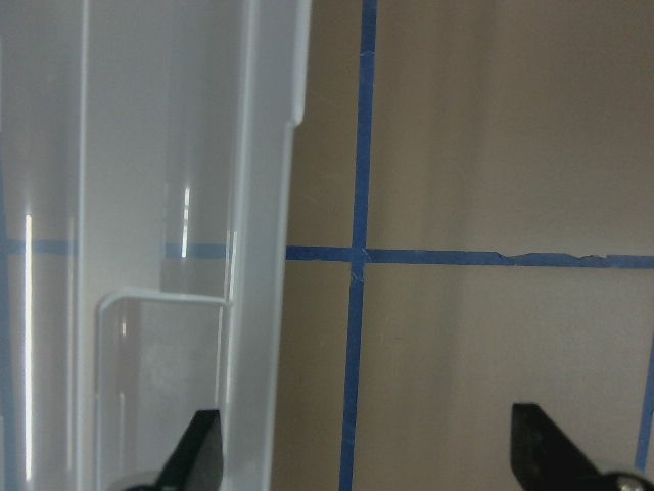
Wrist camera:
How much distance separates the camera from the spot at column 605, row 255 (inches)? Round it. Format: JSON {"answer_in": 14}
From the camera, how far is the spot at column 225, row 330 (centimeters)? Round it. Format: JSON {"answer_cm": 33}
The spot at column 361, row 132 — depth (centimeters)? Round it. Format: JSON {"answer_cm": 32}
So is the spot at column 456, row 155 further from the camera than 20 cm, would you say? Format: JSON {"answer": true}
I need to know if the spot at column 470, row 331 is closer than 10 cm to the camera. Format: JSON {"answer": false}
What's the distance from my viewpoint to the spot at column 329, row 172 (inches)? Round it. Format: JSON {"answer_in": 13}
